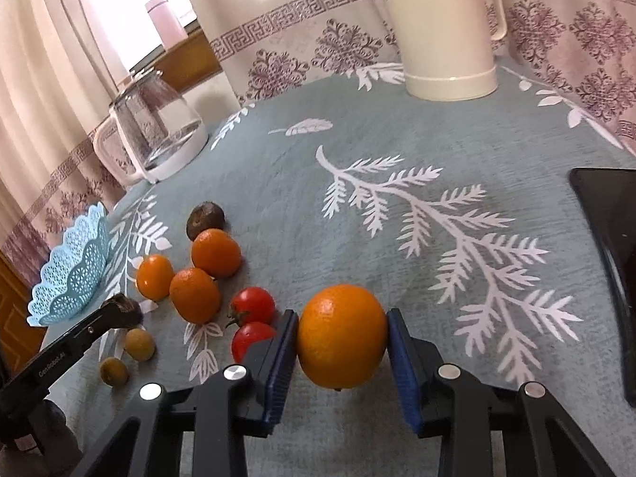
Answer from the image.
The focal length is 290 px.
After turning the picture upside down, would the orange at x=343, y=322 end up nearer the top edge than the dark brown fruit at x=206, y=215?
yes

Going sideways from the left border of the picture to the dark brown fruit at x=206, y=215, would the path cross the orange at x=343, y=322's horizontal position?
no

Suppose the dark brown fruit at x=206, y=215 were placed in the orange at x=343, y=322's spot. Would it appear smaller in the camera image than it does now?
no

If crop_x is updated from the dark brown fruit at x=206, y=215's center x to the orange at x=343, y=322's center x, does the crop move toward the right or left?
right

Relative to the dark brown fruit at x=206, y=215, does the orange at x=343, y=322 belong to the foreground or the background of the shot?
the foreground

